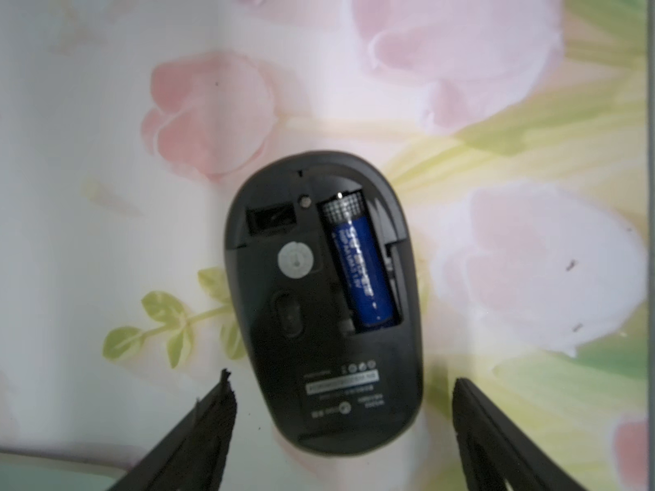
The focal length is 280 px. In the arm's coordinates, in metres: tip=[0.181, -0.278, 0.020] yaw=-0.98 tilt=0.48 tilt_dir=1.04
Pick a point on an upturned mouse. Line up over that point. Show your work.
Upturned mouse: pixel (318, 298)
Going straight down, the gripper lands at: (344, 394)
Offset right in the image ≈ -0.005 m
Offset up in the image ≈ 0.034 m
Image right, in the arm's axes = (cos(yaw), sin(yaw)) = (cos(-0.98), sin(-0.98)) = (0.557, -0.830)
Image up, in the arm's axes = (-sin(yaw), cos(yaw)) = (0.830, 0.557)
Move = offset right × image right + offset up × image up = -0.005 × (0.557, -0.830) + 0.034 × (0.830, 0.557) = (0.025, 0.023) m
Goal = tip + move = (0.181, -0.278) + (0.025, 0.023) = (0.206, -0.255) m
Distance to move = √(0.025² + 0.023²) = 0.034 m
Lined up before moving (within 0.02 m)? 0.034 ≥ 0.02, so no
